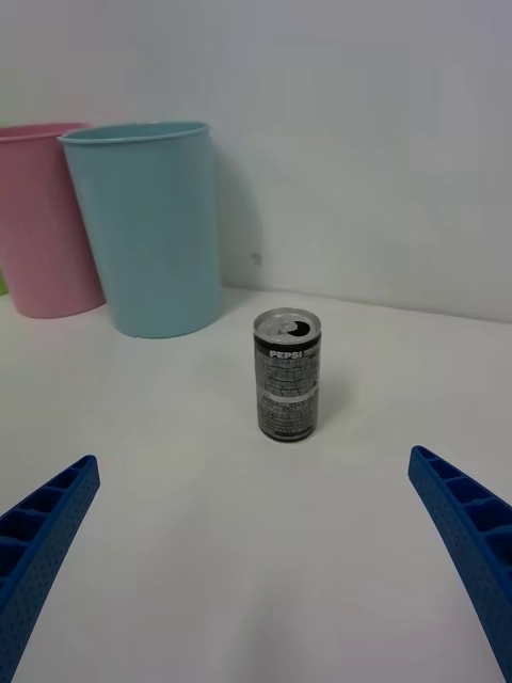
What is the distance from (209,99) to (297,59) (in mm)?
113

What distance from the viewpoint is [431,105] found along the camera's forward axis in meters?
0.423

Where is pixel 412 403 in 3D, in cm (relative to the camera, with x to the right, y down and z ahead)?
(14.9, 5.5, 38.7)

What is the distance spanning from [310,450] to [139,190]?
292 millimetres

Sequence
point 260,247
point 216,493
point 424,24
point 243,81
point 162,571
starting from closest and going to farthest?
point 162,571 → point 216,493 → point 424,24 → point 243,81 → point 260,247

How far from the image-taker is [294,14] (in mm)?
427

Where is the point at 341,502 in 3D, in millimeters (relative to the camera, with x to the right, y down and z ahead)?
(65, 114, 302)

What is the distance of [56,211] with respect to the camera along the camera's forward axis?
19.39 inches

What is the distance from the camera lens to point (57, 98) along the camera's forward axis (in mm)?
570

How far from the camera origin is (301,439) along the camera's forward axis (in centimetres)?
35.3

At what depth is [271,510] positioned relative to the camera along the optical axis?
29.9 cm

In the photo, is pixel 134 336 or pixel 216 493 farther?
pixel 134 336

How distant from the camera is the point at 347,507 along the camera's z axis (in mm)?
298

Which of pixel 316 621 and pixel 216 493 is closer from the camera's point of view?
pixel 316 621

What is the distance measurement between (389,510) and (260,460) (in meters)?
0.104

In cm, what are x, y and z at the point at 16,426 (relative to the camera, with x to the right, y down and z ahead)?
(-21.8, 7.6, 38.5)

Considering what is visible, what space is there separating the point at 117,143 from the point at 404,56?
0.967 ft

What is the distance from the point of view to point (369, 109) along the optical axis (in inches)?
17.53

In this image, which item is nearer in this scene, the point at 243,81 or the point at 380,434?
the point at 380,434

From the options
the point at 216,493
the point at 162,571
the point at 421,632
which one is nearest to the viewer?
the point at 421,632

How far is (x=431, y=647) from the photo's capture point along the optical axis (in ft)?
0.730

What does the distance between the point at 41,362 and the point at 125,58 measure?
384mm

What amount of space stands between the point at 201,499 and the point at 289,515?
6.6 cm
